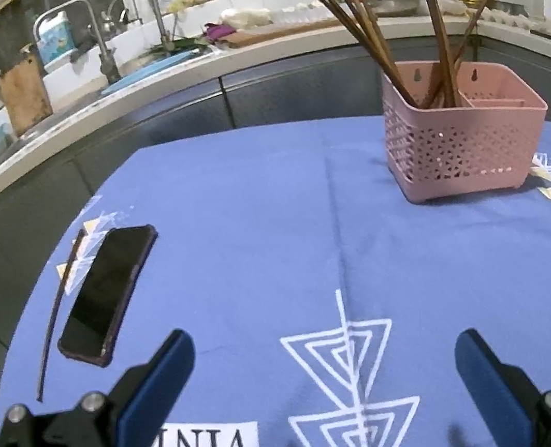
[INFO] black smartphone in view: yes
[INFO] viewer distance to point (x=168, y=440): 18.6 centimeters
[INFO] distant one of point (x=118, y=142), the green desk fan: green desk fan not found
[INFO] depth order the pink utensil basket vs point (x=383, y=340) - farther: the pink utensil basket
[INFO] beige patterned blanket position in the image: not visible
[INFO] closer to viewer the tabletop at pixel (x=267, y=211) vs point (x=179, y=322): point (x=179, y=322)
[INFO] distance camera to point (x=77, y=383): 23.0 centimeters
